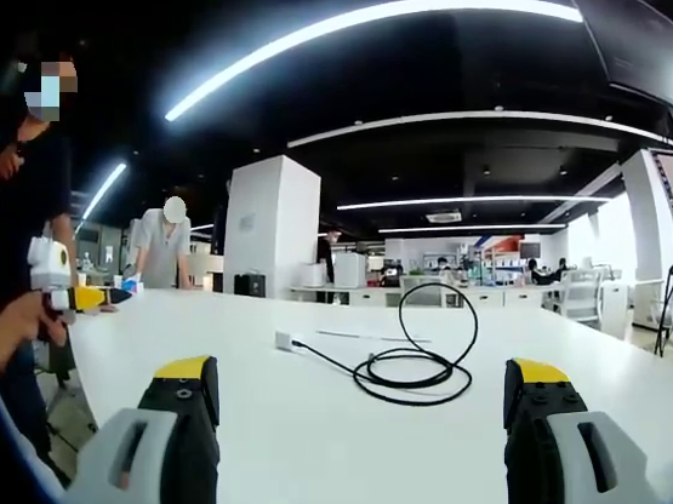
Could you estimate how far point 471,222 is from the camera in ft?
18.50

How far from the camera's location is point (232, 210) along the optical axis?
3.80 meters

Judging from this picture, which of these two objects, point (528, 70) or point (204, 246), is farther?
point (204, 246)

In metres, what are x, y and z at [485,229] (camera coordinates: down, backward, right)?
(-0.575, -5.621, 3.724)

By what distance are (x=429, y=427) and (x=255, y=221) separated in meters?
3.65

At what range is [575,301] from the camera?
1599 mm

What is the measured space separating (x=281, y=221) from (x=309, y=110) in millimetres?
1543

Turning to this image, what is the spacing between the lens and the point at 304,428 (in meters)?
0.22

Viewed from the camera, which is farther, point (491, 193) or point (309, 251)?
point (491, 193)

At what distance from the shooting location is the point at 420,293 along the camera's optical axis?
2.40 m

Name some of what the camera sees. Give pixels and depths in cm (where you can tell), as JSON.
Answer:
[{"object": "person", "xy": [165, 247], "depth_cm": 166.0}, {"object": "cable coil", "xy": [412, 371]}, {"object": "white pillar", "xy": [272, 223], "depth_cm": 344.4}]

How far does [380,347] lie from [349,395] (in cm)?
24.3

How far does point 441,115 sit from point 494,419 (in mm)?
3000

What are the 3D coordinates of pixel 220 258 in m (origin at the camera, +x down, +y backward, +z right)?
(0.104, -3.799, -1.870)

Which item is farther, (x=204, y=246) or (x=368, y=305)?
(x=204, y=246)

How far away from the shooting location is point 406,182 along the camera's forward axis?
4814 mm

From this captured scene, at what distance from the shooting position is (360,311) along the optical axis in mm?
1077

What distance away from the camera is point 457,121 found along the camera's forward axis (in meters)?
2.88
